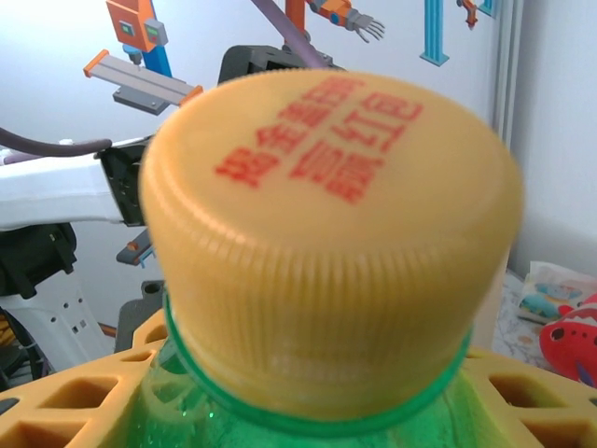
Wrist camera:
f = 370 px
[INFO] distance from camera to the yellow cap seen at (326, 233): 5 cm
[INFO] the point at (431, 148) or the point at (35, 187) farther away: The point at (35, 187)
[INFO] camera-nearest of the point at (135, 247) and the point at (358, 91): The point at (358, 91)
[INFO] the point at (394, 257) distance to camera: 5 cm
